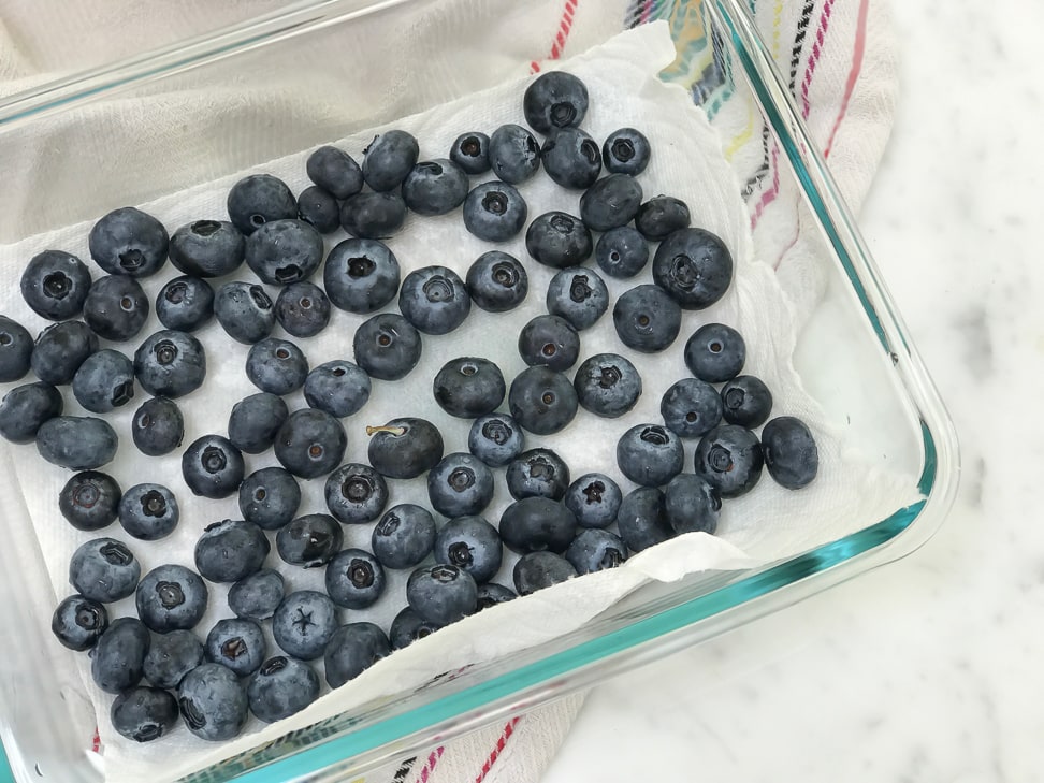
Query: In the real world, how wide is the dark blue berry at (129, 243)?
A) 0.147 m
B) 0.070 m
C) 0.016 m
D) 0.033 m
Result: C
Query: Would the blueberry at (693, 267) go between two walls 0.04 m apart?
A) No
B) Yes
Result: B
